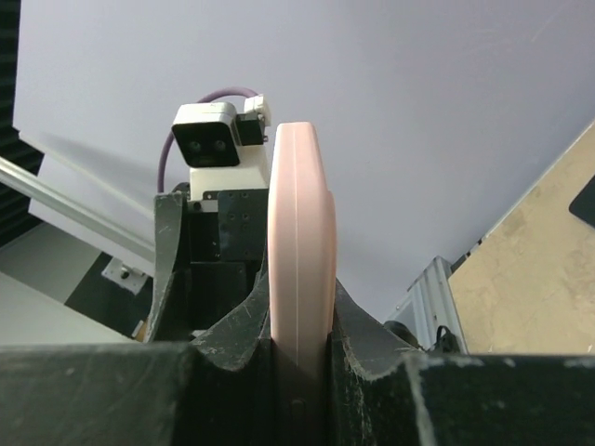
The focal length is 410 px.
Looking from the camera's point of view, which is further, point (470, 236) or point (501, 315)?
point (470, 236)

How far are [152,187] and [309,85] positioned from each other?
16.69 inches

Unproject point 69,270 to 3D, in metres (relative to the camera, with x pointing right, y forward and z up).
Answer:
(-1.900, 3.373, -0.399)

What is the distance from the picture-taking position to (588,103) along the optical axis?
59.0cm

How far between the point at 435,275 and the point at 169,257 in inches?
23.14

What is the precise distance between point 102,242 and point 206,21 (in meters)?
0.699

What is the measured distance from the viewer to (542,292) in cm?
47.7

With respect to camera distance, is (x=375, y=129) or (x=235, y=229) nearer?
(x=235, y=229)

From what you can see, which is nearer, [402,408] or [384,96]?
[402,408]

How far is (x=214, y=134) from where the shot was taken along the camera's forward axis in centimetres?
27.7

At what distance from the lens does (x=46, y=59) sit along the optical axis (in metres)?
0.796

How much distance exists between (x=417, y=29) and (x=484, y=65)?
114 mm

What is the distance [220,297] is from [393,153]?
0.493m

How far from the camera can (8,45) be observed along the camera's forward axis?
2.649 meters

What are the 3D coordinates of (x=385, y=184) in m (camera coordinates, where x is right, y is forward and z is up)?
(0.158, 0.723, 0.069)

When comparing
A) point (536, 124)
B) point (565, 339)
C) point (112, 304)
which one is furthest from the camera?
point (112, 304)

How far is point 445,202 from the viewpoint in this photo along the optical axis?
0.712 m

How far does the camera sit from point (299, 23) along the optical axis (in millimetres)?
626

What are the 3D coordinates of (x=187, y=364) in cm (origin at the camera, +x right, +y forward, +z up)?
(-1.0, 3.6, -1.3)

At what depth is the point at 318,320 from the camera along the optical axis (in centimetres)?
8.3

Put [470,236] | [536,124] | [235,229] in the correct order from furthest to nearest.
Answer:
1. [470,236]
2. [536,124]
3. [235,229]

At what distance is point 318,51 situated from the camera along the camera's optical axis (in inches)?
25.20

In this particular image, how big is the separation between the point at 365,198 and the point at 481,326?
301 millimetres
